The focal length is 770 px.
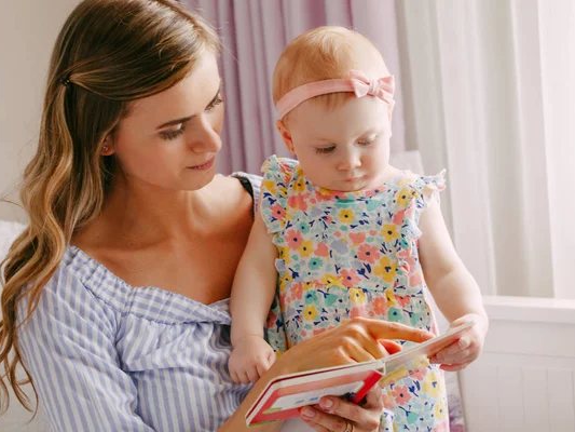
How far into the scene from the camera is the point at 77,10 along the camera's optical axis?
1.47m

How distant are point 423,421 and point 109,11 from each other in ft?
3.16

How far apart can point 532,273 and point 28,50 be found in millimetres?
1923

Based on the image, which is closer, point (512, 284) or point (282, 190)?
point (282, 190)

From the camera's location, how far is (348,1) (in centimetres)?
247

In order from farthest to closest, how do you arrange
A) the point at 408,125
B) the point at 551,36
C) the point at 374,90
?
the point at 408,125 > the point at 551,36 > the point at 374,90

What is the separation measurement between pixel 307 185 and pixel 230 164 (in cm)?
138

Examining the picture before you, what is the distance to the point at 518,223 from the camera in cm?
239

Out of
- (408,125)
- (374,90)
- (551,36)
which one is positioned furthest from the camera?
(408,125)

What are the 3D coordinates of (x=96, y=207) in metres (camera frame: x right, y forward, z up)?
(-0.39, 1.57, 0.02)

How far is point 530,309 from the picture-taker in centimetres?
208

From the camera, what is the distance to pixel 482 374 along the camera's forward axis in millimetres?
2213

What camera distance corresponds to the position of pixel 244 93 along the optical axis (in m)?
2.75

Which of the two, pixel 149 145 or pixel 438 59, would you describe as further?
pixel 438 59

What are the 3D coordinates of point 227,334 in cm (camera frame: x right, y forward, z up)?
(-12, 159, -24)

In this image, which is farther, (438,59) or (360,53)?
(438,59)

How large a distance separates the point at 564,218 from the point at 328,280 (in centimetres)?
109

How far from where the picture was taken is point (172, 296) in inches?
59.9

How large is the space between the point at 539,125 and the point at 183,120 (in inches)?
48.2

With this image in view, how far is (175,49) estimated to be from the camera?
1431 millimetres

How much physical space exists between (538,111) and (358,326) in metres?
1.27

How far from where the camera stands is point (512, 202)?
2387mm

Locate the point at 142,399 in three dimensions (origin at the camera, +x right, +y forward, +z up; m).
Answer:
(-0.28, 1.49, -0.35)
